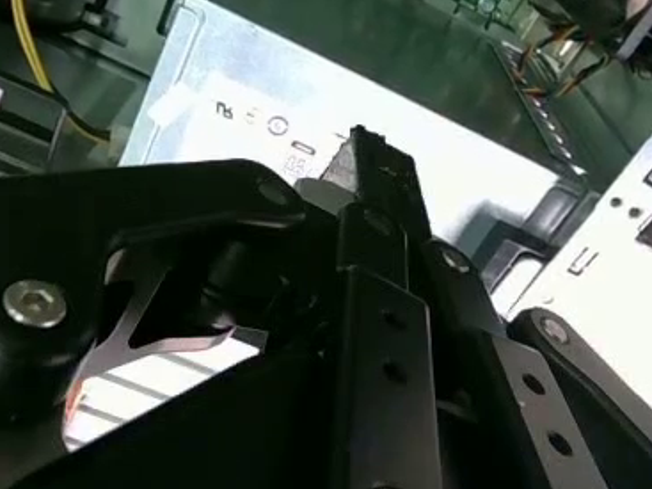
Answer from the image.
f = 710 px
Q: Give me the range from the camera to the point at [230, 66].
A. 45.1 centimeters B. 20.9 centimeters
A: B
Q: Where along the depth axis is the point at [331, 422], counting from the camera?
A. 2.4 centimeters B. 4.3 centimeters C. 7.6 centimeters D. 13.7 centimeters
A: C
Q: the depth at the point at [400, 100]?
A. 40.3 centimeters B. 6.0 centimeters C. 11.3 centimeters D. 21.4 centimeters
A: D
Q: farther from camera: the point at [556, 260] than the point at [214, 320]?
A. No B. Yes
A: B
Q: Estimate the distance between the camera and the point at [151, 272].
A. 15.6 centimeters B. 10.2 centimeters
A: B
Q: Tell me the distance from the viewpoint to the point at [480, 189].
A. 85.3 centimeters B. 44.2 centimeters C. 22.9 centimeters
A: C
